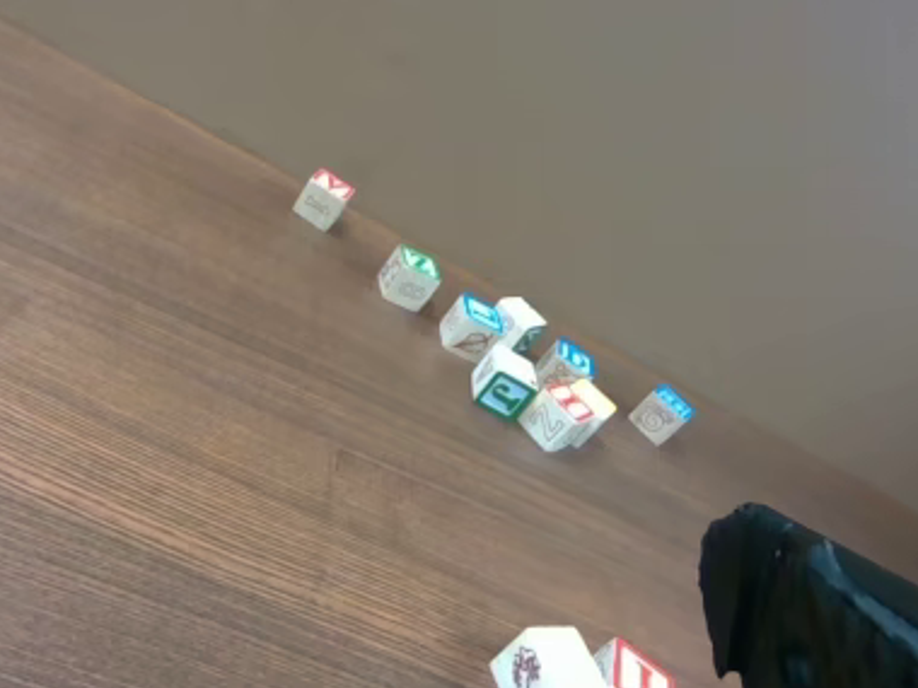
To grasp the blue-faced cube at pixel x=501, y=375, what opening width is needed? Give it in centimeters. Maybe 3.7cm.
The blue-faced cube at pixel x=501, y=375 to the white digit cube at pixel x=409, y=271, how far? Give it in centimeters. My estimate is 9.7cm.
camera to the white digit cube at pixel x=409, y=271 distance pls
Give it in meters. 0.537m, roughly.
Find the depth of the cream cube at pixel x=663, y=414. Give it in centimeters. Close to 57.6cm.
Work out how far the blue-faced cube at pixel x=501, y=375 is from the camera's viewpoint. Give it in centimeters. Looks like 48.7cm.
